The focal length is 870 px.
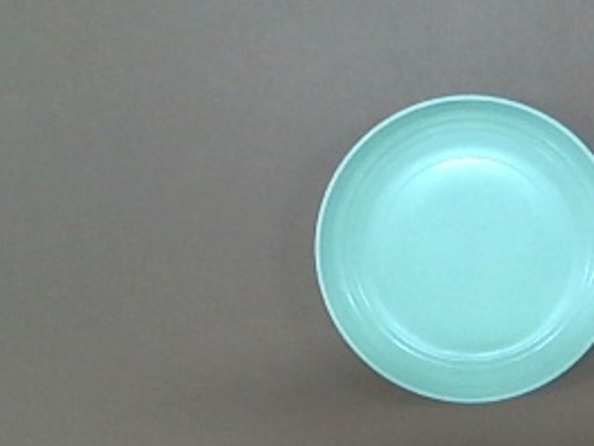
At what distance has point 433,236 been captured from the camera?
1.866ft

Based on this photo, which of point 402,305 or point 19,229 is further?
point 19,229

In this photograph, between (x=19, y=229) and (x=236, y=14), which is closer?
(x=236, y=14)

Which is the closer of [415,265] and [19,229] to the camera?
[415,265]

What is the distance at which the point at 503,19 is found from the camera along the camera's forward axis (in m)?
0.55

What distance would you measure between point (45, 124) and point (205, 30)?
0.12 meters

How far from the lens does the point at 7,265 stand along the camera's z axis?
2.073ft

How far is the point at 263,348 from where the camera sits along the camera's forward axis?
601 mm

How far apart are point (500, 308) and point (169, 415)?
0.792 ft

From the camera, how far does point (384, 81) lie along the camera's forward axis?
1.874ft

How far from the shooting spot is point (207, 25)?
0.59 metres

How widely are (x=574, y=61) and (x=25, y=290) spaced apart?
400 mm

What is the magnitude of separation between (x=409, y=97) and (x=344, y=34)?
5.8 cm

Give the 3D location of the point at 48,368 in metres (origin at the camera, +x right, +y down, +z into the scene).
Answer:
(-0.169, 0.102, 0.632)

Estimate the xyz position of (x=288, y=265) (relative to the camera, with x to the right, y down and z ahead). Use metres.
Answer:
(-0.004, 0.029, 0.593)

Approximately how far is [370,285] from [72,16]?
0.26 meters

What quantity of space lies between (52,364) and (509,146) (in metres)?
0.35

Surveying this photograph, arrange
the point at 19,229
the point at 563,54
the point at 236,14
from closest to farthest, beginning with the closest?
the point at 563,54
the point at 236,14
the point at 19,229

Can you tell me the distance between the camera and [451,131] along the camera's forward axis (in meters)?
0.56

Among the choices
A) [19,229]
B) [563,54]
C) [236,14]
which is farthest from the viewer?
[19,229]

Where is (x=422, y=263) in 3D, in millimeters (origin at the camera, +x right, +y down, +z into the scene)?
(84, 27, 571)

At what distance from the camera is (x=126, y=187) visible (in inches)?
24.04

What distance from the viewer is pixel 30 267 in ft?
2.06
